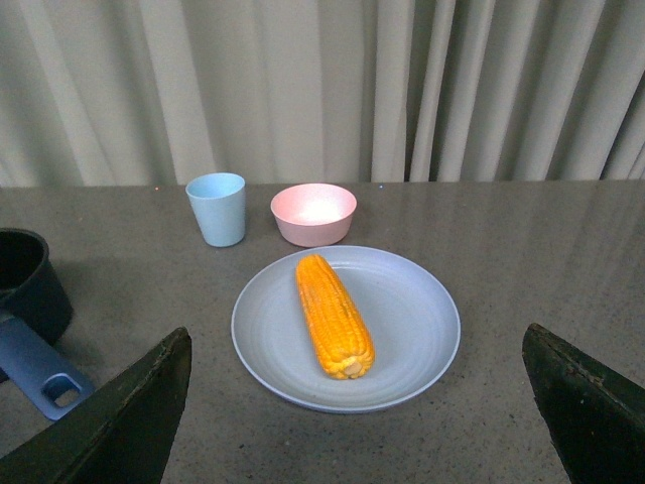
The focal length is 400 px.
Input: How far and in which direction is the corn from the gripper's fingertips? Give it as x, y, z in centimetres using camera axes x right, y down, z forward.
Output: (0.7, 5.4, 25.4)
